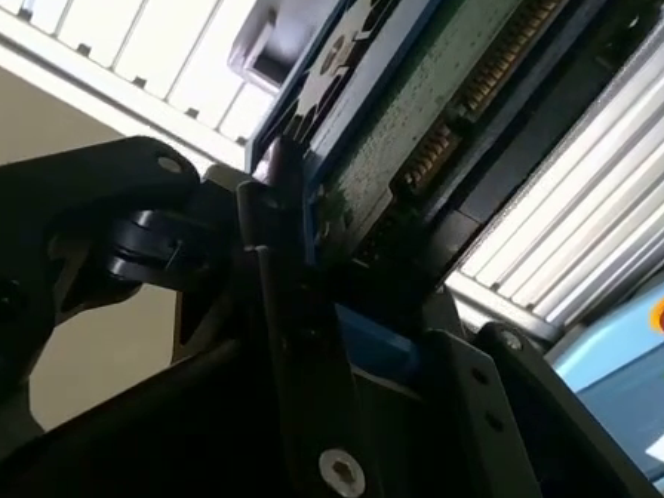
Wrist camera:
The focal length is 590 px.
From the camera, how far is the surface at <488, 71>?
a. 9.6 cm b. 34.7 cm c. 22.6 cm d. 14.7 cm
a. 9.6 cm
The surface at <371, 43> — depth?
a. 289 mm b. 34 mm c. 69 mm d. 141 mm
d. 141 mm
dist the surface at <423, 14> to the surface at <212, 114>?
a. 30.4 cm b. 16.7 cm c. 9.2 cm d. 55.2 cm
a. 30.4 cm
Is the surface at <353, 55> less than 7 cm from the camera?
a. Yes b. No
b. No
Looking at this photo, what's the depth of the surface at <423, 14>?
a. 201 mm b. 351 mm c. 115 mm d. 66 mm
c. 115 mm
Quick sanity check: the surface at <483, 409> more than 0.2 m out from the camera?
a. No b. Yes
a. No
